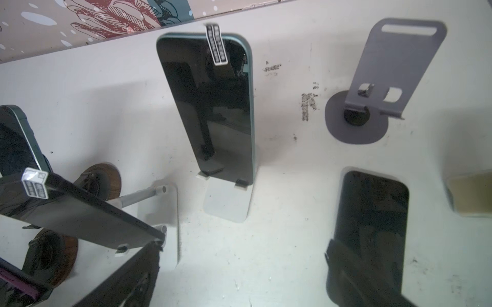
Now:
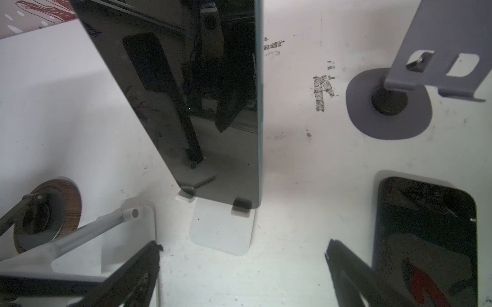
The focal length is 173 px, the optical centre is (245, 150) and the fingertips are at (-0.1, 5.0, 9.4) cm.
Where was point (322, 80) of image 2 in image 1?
[308, 97]
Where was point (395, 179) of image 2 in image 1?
[355, 173]
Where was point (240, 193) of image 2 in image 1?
[241, 177]
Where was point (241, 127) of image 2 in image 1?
[242, 130]
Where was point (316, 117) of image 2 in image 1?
[302, 125]
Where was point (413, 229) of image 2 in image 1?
[365, 210]
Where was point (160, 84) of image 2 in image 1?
[188, 98]
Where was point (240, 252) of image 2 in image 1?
[239, 220]
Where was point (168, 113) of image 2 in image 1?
[191, 118]
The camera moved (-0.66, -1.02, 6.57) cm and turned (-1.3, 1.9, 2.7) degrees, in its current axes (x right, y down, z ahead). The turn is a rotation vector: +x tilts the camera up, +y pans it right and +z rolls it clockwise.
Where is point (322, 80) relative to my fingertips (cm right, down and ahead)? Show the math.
Same point in image 1: (308, 97)
Lens distortion: small
Corrected for the turn = (308, 97) rotated by (1.3, -1.9, -2.7) degrees = (299, 91)
Disparity in x = 299 - 322 = -23 px
Pixels from centre = 299 - 245 = 54 px
Depth = (focal length × move right - pixels from centre × move ahead) / disparity = (173 × (-0.66) - 54 × 6.57) / (-23) = (-114.18 - 354.78) / (-23) = -468.96 / (-23) = 20.4 cm
Right of the camera ≈ 9.1 cm
Down from the camera ≈ -7.8 cm
From the fingertips = (right, down, depth) - fingertips = (9.1, -7.8, 20.4) - (-0.1, 5.0, 9.4) = (9.2, -12.8, 11.0) cm
If I closed now, would that point be between the fingertips? no
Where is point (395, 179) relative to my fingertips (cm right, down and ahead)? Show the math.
Same point in image 1: (355, 173)
Lens distortion: small
Corrected for the turn = (355, 173) rotated by (1.3, -1.9, -2.7) degrees = (348, 164)
Disparity in x = 348 - 395 = -47 px
Pixels from centre = 348 - 245 = 103 px
Depth = (focal length × move right - pixels from centre × move ahead) / disparity = (173 × (-0.66) - 103 × 6.57) / (-47) = (-114.18 - 676.71) / (-47) = -790.89 / (-47) = 16.8 cm
Right of the camera ≈ 14.6 cm
Down from the camera ≈ 2.6 cm
From the fingertips = (right, down, depth) - fingertips = (14.6, 2.6, 16.8) - (-0.1, 5.0, 9.4) = (14.7, -2.4, 7.4) cm
If I closed now, would that point be between the fingertips? no
